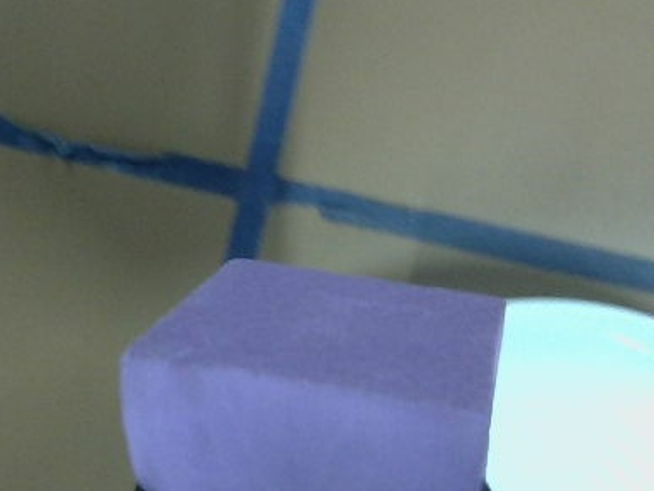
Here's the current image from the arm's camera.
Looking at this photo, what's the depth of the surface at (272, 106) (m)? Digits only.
0.244
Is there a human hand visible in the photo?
No, there isn't.
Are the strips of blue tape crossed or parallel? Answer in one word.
Crossed
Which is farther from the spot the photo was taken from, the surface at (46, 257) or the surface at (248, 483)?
surface at (46, 257)
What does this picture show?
A purple block is close to the camera, with a pale round object beside it and blue tape on a beige surface behind.
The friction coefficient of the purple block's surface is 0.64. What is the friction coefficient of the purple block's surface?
0.64
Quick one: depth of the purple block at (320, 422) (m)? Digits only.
0.125
